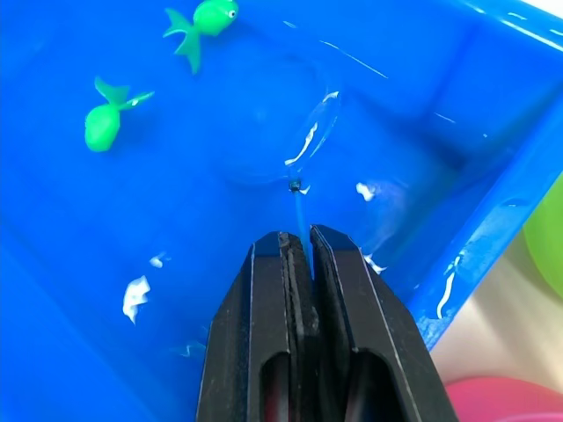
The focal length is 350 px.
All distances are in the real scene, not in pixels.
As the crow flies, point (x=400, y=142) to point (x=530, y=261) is 8.4 cm.
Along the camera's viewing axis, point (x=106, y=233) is 17.7 cm out.
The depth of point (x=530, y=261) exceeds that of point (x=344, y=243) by 8.5 cm.
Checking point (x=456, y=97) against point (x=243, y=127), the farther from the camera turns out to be point (x=243, y=127).
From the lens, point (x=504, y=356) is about 16.0 cm away.
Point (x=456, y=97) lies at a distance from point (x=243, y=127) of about 9.5 cm.
